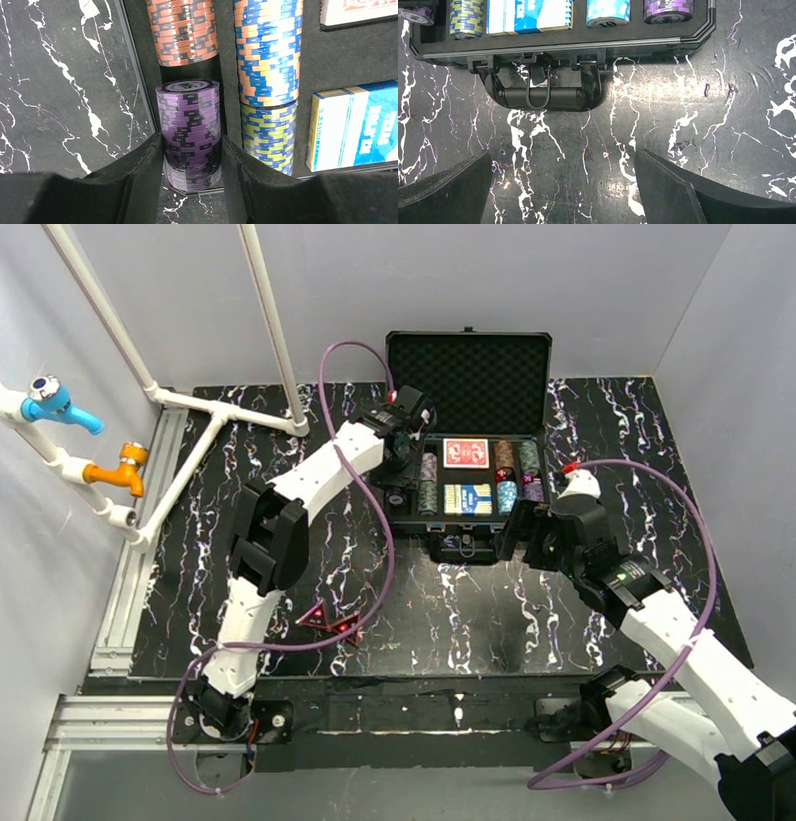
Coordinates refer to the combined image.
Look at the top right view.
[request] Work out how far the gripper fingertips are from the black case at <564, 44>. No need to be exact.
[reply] The black case at <564, 44> is 13 centimeters away.
